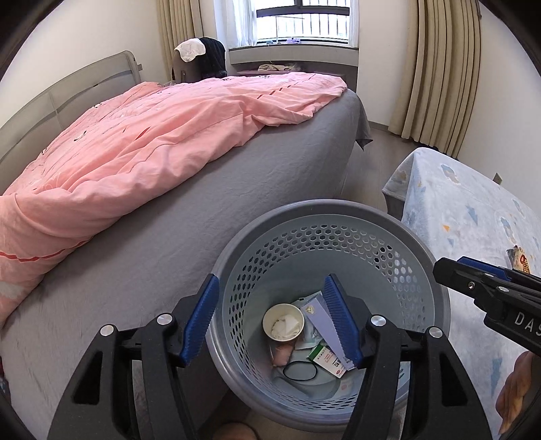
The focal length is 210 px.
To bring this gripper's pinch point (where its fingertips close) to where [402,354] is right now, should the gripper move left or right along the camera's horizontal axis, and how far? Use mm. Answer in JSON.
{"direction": "right", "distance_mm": 51}

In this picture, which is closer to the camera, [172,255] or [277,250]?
[172,255]

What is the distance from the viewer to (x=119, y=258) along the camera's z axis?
203 millimetres

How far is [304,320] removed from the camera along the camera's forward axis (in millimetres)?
351

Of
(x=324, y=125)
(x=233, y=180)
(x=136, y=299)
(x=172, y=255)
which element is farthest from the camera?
(x=324, y=125)

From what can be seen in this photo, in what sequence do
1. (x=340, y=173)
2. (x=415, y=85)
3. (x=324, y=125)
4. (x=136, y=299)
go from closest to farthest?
(x=136, y=299) < (x=324, y=125) < (x=340, y=173) < (x=415, y=85)

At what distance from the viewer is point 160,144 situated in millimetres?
261

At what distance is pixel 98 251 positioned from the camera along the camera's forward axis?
0.207 meters

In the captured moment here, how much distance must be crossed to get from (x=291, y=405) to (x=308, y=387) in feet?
0.749

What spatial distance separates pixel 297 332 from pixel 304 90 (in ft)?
2.120

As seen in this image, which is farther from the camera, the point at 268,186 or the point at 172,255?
the point at 268,186

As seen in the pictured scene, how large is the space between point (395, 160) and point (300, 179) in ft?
4.175

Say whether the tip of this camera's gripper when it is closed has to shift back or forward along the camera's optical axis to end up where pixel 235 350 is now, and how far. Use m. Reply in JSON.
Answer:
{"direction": "forward", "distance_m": 0.054}

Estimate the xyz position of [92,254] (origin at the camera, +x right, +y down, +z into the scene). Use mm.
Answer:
(-242, 31, 203)

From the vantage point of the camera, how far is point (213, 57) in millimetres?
1222

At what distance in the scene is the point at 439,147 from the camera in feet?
4.176

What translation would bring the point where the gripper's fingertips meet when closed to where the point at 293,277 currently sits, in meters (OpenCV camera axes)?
(0.037, 0.043, 0.217)

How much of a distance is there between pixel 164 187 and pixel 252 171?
135 mm

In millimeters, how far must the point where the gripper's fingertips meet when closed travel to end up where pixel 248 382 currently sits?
93

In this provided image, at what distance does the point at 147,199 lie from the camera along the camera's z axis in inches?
9.14

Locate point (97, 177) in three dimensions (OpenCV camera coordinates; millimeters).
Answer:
(-258, -80, 220)

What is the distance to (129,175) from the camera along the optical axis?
0.210 m

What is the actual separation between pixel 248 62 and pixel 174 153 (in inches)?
90.82

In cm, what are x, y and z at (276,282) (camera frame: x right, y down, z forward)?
(0.7, 8.3, 33.1)

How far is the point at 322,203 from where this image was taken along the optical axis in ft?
0.873

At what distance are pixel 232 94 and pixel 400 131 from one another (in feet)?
5.353

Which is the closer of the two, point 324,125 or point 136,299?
point 136,299
